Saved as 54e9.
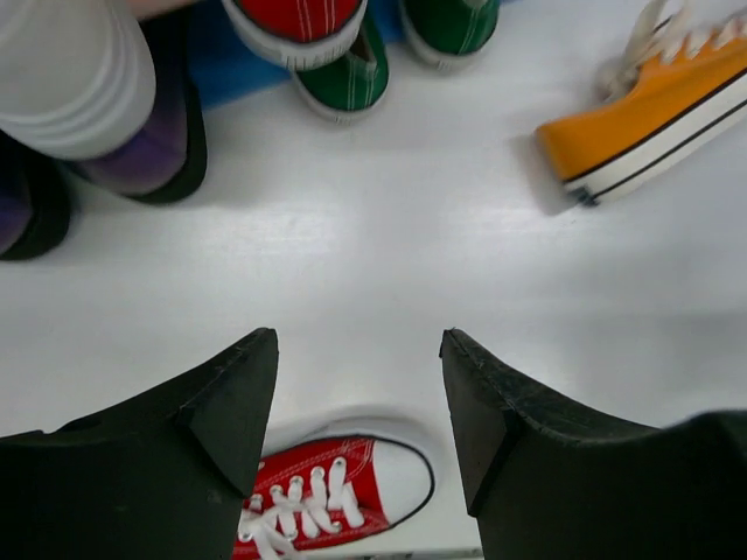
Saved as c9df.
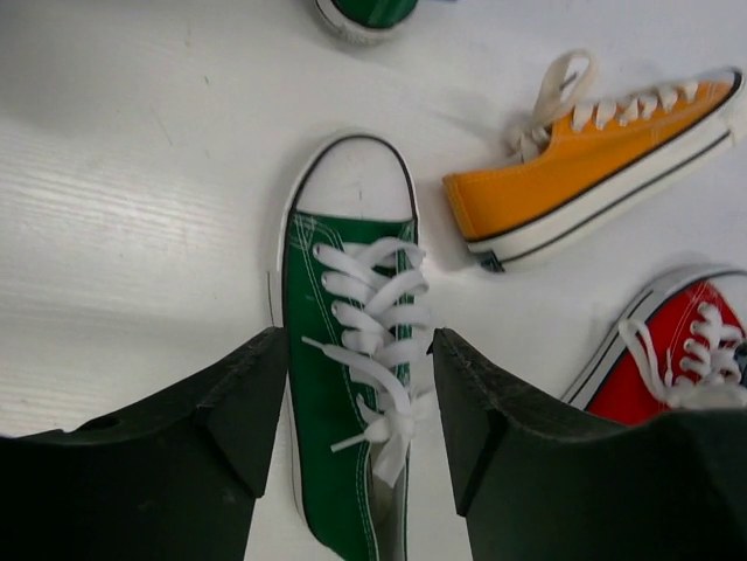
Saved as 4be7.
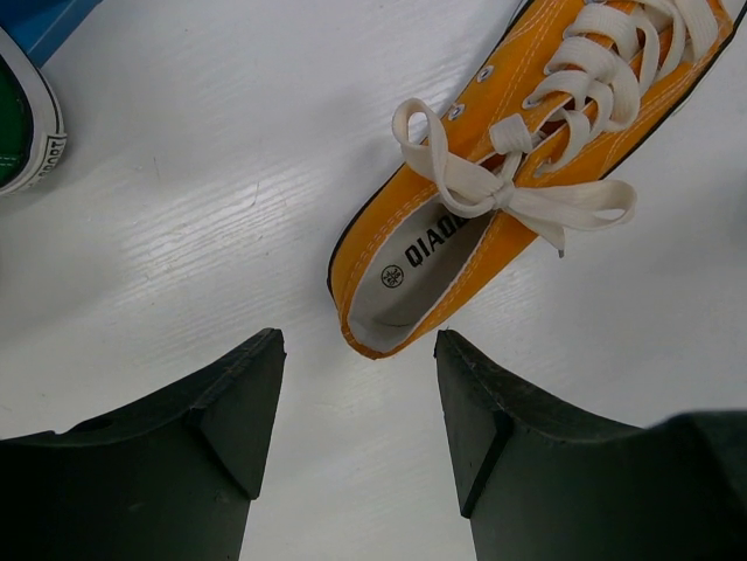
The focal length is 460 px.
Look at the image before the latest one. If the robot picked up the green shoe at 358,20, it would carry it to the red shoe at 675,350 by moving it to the right in the frame.
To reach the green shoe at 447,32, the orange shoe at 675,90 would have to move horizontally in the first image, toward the left.
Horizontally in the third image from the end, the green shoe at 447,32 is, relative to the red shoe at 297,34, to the right.
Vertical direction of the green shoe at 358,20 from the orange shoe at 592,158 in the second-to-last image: up
